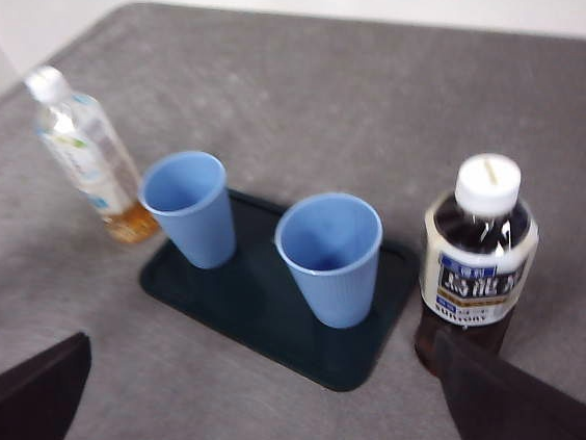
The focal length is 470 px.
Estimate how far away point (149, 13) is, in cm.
93.4
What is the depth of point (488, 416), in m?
0.10
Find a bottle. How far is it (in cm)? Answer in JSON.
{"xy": [74, 128], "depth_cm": 43.4}
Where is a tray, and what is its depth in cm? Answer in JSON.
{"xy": [249, 300], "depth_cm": 46.8}
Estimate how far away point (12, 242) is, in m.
0.59
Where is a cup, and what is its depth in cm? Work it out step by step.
Location: (328, 235)
Opposite edges: (308, 198), (370, 307)
Size in pixels = sqrt((370 - 308)^2 + (307 - 198)^2) = 125 px
Real size ≈ 11.2 cm
Distance from the camera = focal length * real size / size in pixels = 470 * 11.2 / 125 = 42.1 cm
